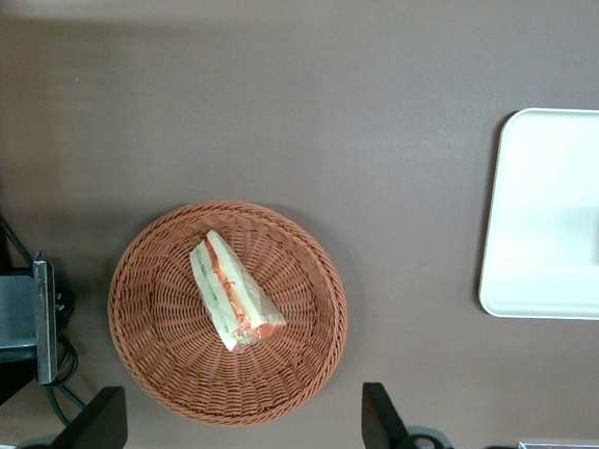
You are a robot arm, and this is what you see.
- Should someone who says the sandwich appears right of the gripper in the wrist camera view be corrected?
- yes
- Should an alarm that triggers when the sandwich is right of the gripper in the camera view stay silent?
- yes
